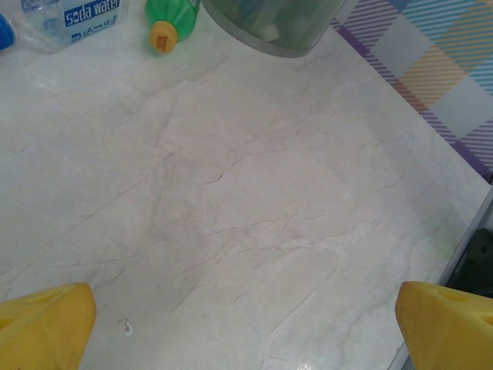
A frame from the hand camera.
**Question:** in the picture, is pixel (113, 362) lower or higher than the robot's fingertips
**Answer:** Lower.

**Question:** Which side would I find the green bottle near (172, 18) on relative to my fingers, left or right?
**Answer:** Left.

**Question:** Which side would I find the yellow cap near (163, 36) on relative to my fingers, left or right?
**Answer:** Left.

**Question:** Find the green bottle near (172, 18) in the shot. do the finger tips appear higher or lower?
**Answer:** Lower.

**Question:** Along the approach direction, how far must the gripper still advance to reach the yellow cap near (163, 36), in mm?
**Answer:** 300 millimeters.

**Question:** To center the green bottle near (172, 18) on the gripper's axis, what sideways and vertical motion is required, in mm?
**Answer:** Left: 79 millimeters, then up: 93 millimeters.

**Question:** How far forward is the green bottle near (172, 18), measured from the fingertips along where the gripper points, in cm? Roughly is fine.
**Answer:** 32 centimeters.

